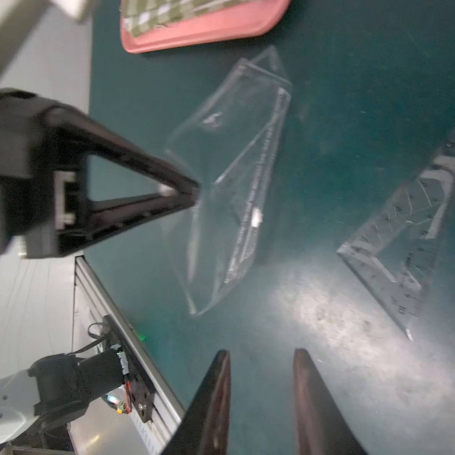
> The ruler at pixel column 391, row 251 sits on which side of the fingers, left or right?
Right.
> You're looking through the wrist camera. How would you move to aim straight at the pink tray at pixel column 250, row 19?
Left 0.3 inches and up 5.3 inches.
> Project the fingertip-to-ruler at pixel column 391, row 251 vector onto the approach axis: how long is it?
3.3 inches.
